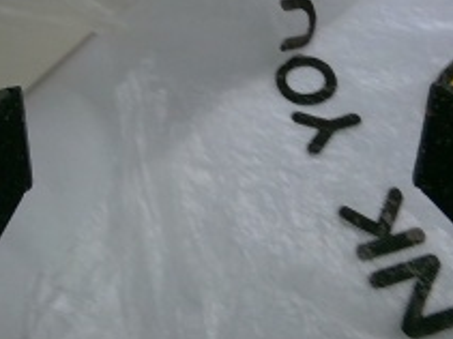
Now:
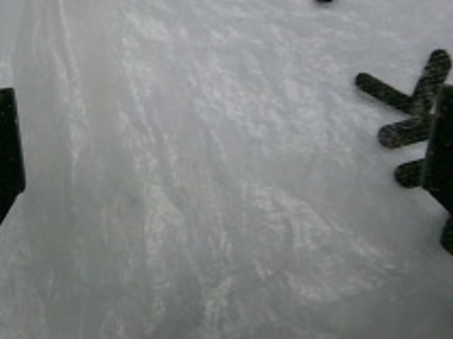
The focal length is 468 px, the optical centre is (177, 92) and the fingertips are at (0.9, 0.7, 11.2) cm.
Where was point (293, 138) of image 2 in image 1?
[300, 254]
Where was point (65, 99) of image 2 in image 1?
[150, 234]
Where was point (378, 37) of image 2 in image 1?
[352, 179]
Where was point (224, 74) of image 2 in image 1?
[250, 208]
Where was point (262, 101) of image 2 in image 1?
[277, 228]
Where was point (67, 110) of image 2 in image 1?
[152, 241]
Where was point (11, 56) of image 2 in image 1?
[106, 199]
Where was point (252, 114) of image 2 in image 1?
[270, 237]
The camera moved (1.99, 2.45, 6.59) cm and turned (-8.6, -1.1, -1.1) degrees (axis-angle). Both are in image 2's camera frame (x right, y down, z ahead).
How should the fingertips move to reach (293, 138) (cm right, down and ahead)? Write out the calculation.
Match in image 1: (300, 254)
Lens distortion: small
Without the rotation = (300, 254) rotated by (8.6, 1.1, 1.1) degrees = (302, 182)
Shift in y = 182 - 138 = 44 px
Pixels from centre = 182 - 92 = 90 px
Depth = (focal length * move down - pixels from centre * move ahead) / shift = (468 * 2.45 - 90 * 6.59) / 44 = (1146.6 - 593.1) / 44 = 553.5 / 44 = 12.6 cm
Right of the camera = (x - centre x) * depth / focal length = (293 - 177) * 12.6 / 468 = 3.1 cm
Down from the camera = (y - centre y) * depth / focal length = (138 - 92) * 12.6 / 468 = 1.2 cm
From the fingertips = (right, down, depth) - fingertips = (3.1, 1.2, 12.6) - (0.9, 0.7, 11.2) = (2.2, 0.5, 1.4) cm
Between the fingers? maybe
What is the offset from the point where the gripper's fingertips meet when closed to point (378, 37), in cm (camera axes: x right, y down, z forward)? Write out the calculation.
Match in image 1: (352, 179)
Lens distortion: small
Without the rotation = (352, 179) rotated by (8.6, 1.1, 1.1) degrees = (358, 112)
Shift in y = 112 - 37 = 75 px
Pixels from centre = 112 - 92 = 20 px
Depth = (focal length * move down - pixels from centre * move ahead) / shift = (468 * 2.45 - 20 * 6.59) / 75 = (1146.6 - 131.8) / 75 = 1014.8 / 75 = 13.5 cm
Right of the camera = (x - centre x) * depth / focal length = (378 - 177) * 13.5 / 468 = 5.8 cm
Down from the camera = (y - centre y) * depth / focal length = (37 - 92) * 13.5 / 468 = -1.6 cm
From the fingertips = (right, down, depth) - fingertips = (5.8, -1.6, 13.5) - (0.9, 0.7, 11.2) = (4.9, -2.3, 2.3) cm
Between the fingers? no
